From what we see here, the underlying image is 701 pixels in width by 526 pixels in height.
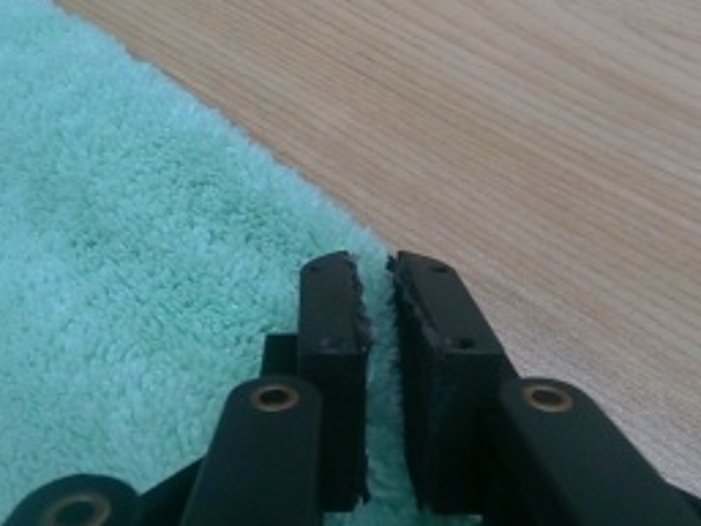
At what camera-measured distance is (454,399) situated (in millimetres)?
74

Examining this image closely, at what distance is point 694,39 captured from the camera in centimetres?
14.6

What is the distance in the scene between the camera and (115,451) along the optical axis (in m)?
0.087

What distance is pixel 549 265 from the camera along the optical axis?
0.120m

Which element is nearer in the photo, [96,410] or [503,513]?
[503,513]

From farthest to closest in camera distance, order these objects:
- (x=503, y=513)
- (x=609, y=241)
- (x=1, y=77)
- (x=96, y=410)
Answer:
1. (x=1, y=77)
2. (x=609, y=241)
3. (x=96, y=410)
4. (x=503, y=513)

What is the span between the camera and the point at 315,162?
0.139 meters

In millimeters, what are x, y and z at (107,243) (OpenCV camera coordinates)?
(-46, -4, 110)

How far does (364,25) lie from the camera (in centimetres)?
16.1

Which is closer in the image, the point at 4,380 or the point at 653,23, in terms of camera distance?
the point at 4,380

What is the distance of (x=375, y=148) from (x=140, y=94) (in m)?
0.057

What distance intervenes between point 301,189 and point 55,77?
7.7 centimetres

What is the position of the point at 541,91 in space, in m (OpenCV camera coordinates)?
(0.045, -0.041, 0.143)

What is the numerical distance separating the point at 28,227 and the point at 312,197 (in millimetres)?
57

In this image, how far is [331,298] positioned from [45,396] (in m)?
0.049

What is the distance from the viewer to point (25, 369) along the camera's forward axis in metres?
0.094

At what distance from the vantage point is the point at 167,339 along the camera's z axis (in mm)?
96

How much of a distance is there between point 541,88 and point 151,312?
0.340 feet

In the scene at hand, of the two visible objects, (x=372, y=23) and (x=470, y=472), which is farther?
(x=372, y=23)

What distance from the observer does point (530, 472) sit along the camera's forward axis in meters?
0.059

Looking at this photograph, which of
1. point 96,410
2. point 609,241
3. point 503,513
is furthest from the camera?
point 609,241

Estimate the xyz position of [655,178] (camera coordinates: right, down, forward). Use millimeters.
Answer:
(64, -18, 128)
